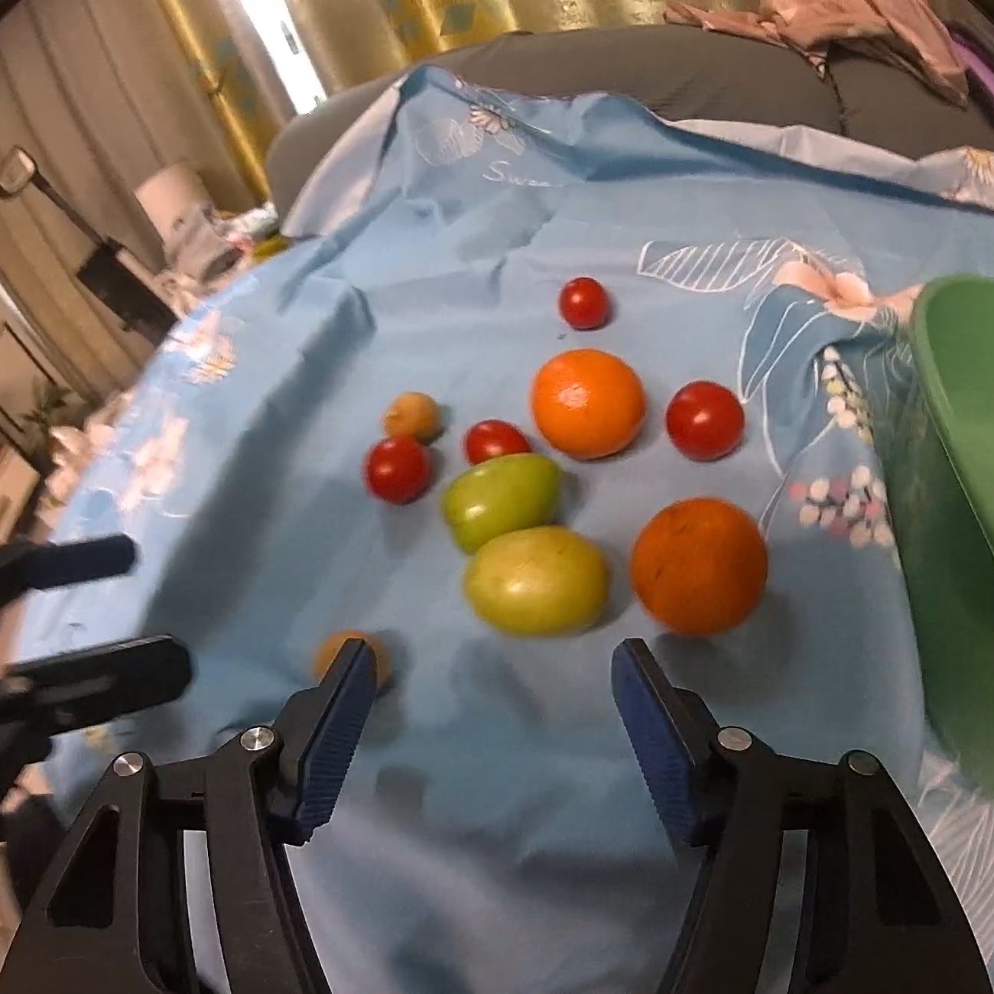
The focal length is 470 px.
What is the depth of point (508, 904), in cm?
8.8
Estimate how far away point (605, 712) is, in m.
0.130
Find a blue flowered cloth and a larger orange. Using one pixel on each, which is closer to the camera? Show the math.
Blue flowered cloth: at (494, 847), depth ≈ 9.2 cm
Larger orange: at (587, 398), depth ≈ 16.5 cm
Comparison: 9.2 < 16.5
Closer: blue flowered cloth
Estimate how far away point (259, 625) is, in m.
0.185
